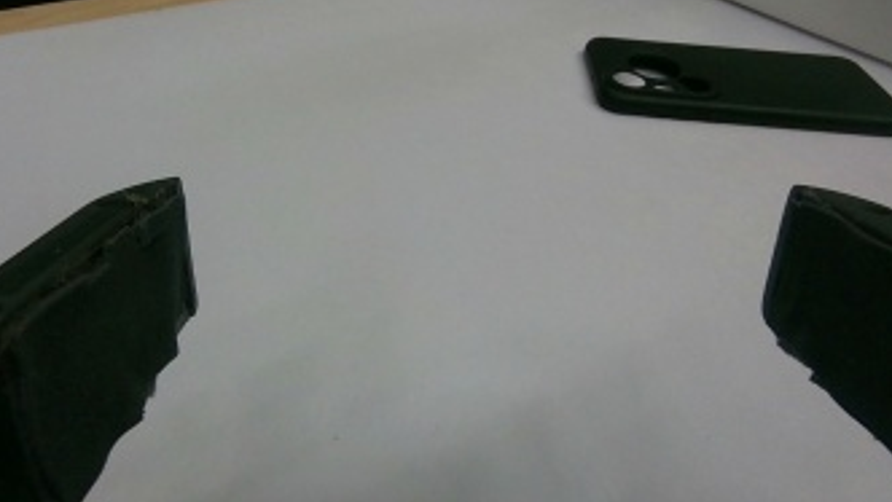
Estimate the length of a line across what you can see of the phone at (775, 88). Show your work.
Physical size ≈ 16.5 cm
Edges: (590, 73), (890, 98)
Apparent size = √((890 − 590)² + (98 − 73)²) = 301 px
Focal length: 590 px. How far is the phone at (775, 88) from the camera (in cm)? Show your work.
Distance from the camera = focal length × physical size / apparent size = 590 × 16.5 / 301 = 32.3 cm
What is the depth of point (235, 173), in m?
0.260
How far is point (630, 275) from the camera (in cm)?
22.2
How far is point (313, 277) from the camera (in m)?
0.214
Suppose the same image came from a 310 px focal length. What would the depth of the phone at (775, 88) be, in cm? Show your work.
Distance from the camera = focal length × physical size / apparent size = 310 × 16.5 / 301 = 17.0 cm
